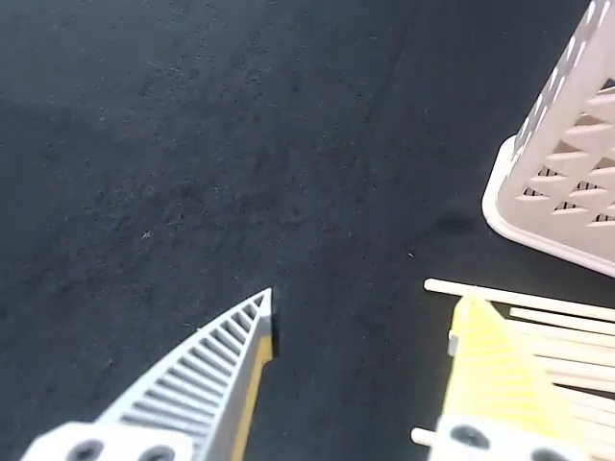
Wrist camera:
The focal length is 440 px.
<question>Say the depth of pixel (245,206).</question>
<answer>Pixel (245,206) sits about 23 cm away.</answer>
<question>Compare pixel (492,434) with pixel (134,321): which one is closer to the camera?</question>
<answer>Pixel (492,434) is in front.</answer>
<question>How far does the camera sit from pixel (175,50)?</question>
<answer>Close to 30 cm.</answer>
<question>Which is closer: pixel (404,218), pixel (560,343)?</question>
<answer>Pixel (560,343), it seems.</answer>
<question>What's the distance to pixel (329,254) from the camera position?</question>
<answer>Its depth is about 22 cm.</answer>
